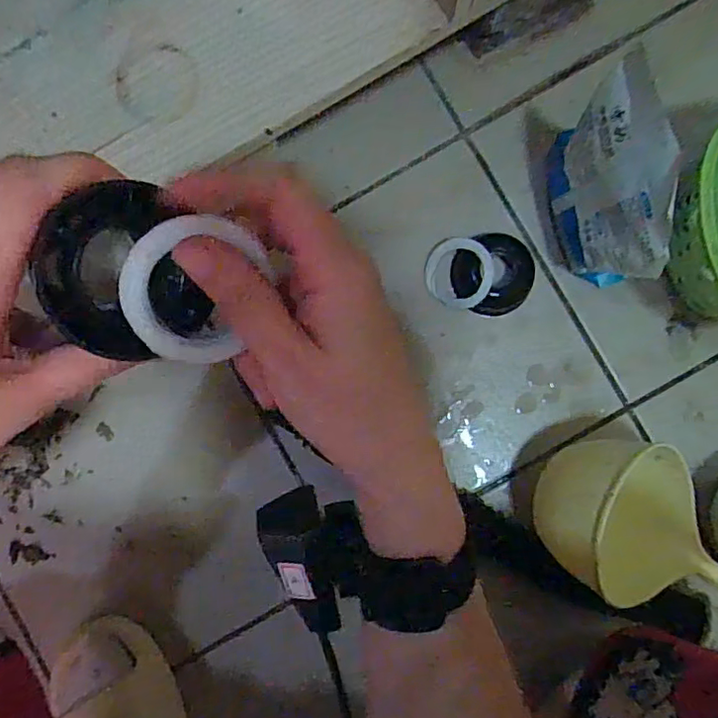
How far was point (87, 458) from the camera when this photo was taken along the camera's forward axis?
21.53 inches

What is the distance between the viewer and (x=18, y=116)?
433 mm

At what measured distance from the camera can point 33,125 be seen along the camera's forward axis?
1.419 feet

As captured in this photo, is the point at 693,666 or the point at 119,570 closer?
the point at 693,666

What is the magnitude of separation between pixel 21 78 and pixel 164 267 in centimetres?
35.0

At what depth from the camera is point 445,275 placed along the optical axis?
53.7cm

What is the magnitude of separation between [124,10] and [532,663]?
61.1cm

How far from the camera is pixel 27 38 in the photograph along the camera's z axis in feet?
1.441

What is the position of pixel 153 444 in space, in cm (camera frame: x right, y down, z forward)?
(-19.8, 8.2, 55.4)

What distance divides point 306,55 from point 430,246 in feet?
0.631

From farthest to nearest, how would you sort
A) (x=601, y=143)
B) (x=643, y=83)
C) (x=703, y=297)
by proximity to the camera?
1. (x=703, y=297)
2. (x=601, y=143)
3. (x=643, y=83)

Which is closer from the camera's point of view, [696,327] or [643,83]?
[643,83]

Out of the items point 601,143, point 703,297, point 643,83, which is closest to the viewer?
point 643,83

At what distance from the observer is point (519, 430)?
1.790ft

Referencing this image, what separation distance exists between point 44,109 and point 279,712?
0.551 metres

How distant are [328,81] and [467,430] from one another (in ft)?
1.059

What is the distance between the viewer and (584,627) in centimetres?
46.8

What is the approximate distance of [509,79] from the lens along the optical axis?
54.2cm

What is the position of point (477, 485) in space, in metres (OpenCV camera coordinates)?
(0.111, 0.118, 0.538)

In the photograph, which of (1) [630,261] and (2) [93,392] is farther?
(2) [93,392]

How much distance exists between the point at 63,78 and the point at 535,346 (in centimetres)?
45.3

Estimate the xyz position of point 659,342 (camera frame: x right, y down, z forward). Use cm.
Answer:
(28.8, -1.6, 55.2)

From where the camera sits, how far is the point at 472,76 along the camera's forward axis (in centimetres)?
54.5
